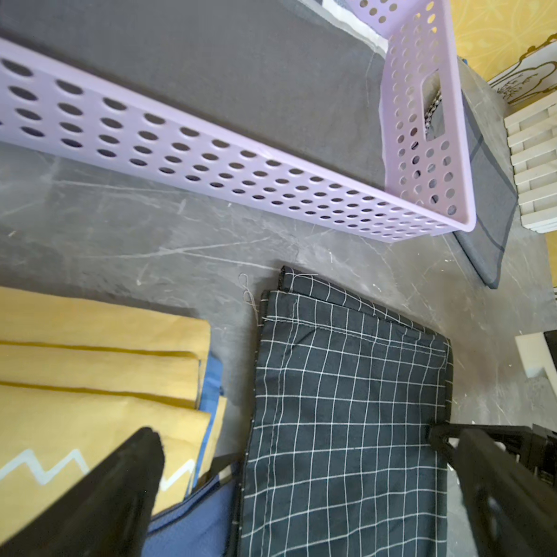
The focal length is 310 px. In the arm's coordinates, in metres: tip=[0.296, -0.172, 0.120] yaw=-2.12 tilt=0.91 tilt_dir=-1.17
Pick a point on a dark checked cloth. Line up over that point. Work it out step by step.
Dark checked cloth: at (343, 474)
Spot straight below the gripper: (200, 402)
Offset right in the image ≈ 0.116 m
Offset up in the image ≈ -0.060 m
Image right, in the arm's axes = (cos(yaw), sin(yaw)) = (cos(-2.12), sin(-2.12)) = (-0.522, -0.853)
Image up, in the arm's axes = (-sin(yaw), cos(yaw)) = (0.853, -0.522)
Move = offset right × image right + offset up × image up = 0.116 × (-0.522, -0.853) + (-0.060) × (0.853, -0.522) = (-0.112, -0.068) m
Target = tip + move = (0.296, -0.172) + (-0.112, -0.068) = (0.184, -0.240) m
Distance to move = √((-0.112)² + (-0.068)²) = 0.131 m
Lined up to begin with (within 0.02 m)? 0.131 ≥ 0.02, so no
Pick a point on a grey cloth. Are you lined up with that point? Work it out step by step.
Grey cloth: at (247, 62)
Spot straight below the gripper: (200, 402)
Offset right in the image ≈ 0.016 m
Offset up in the image ≈ 0.215 m
Image right, in the arm's axes = (cos(yaw), sin(yaw)) = (cos(-2.12), sin(-2.12)) = (-0.522, -0.853)
Image up, in the arm's axes = (-sin(yaw), cos(yaw)) = (0.853, -0.522)
Move = offset right × image right + offset up × image up = 0.016 × (-0.522, -0.853) + 0.215 × (0.853, -0.522) = (0.175, -0.126) m
Target = tip + move = (0.296, -0.172) + (0.175, -0.126) = (0.471, -0.298) m
Distance to move = √(0.175² + (-0.126)²) = 0.216 m
Lined up (within 0.02 m)? 0.216 ≥ 0.02, so no
